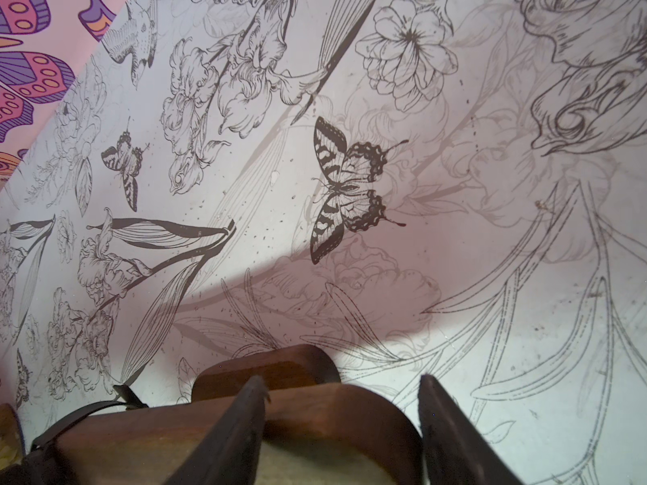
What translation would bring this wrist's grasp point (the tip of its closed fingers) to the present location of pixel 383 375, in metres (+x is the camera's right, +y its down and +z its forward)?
(0.029, 0.026, 0.068)

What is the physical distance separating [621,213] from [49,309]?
60.1 cm

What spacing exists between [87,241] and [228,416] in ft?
1.247

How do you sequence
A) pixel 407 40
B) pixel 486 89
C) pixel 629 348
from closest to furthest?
pixel 629 348, pixel 486 89, pixel 407 40

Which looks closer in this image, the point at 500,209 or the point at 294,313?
the point at 500,209

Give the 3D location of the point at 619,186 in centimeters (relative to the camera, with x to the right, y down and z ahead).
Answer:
(12.8, -2.2, 10.9)

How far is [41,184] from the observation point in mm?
423

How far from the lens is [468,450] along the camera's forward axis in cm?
6.2

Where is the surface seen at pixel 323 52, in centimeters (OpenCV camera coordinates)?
(0.1, -11.9, 18.2)

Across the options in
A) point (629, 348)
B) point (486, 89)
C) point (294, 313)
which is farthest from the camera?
point (294, 313)

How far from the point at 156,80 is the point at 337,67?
0.206m

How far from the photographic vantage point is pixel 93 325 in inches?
13.58

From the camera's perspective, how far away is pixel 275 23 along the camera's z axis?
8.01 inches

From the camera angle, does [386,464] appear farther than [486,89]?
No

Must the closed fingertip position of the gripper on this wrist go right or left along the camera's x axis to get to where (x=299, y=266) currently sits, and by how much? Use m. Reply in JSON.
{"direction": "left", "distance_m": 0.023}

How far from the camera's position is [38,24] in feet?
1.102

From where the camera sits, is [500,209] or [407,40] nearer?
[500,209]

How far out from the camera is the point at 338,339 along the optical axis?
17.9cm

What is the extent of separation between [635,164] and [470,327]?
96 mm

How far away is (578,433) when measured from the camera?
4.61 inches

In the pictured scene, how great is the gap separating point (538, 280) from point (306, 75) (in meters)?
0.182

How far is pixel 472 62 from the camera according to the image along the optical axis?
0.450 ft

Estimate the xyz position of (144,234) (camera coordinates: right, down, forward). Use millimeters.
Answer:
(-180, -8, 289)

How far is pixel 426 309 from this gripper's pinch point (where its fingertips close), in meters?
0.076

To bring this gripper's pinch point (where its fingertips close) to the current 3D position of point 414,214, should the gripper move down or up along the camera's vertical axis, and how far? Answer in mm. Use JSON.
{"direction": "up", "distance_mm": 64}

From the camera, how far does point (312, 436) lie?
82mm

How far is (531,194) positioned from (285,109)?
0.533 feet
